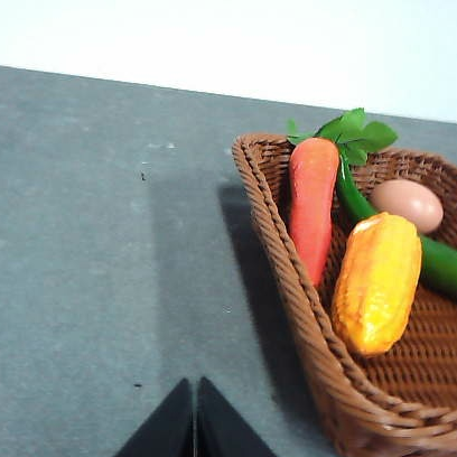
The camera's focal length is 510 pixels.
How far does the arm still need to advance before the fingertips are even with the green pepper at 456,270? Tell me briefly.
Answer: About 8.6 in along the axis.
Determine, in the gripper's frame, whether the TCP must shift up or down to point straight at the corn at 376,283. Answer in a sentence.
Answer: To aim directly at the corn at 376,283, the end effector must shift, in its own frame, down.
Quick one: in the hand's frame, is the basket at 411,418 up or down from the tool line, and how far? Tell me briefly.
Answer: Roughly 2.1 in down.
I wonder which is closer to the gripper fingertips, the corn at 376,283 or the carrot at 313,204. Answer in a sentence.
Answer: Pretty sure it's the corn.
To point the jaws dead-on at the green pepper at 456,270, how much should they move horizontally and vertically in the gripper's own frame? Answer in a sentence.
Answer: It's 6.9 in right and 2.0 in down in the gripper's frame.
